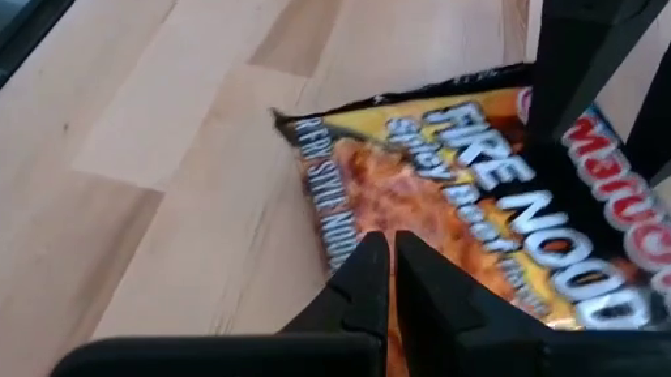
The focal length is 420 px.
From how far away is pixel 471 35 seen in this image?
203 mm

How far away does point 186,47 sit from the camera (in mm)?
202

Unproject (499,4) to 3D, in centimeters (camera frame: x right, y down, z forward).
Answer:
(8.5, -9.5, 21.3)

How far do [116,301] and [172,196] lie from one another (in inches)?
1.65

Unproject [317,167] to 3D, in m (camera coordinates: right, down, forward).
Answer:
(-0.005, -0.007, 0.137)

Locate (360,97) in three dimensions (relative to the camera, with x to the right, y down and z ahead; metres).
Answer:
(0.011, -0.041, 0.187)

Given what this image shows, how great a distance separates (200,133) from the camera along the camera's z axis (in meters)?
0.179

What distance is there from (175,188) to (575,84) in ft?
0.470

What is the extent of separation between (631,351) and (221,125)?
0.169 metres

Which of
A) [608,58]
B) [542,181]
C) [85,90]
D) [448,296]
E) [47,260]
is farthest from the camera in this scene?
[85,90]

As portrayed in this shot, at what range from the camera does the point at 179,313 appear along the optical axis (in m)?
0.146

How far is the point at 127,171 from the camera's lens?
6.77 inches

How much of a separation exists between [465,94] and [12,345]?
0.174 metres

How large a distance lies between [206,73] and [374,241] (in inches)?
5.33

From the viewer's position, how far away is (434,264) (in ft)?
0.275

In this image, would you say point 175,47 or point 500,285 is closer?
point 500,285

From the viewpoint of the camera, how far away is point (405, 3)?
8.43 inches

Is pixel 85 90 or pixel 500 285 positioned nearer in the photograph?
pixel 500 285

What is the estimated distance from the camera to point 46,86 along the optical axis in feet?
0.632

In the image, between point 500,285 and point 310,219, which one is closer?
point 500,285

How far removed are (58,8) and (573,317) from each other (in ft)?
0.853

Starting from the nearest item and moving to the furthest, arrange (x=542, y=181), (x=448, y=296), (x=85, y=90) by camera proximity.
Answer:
1. (x=448, y=296)
2. (x=542, y=181)
3. (x=85, y=90)

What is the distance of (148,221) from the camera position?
0.532 ft
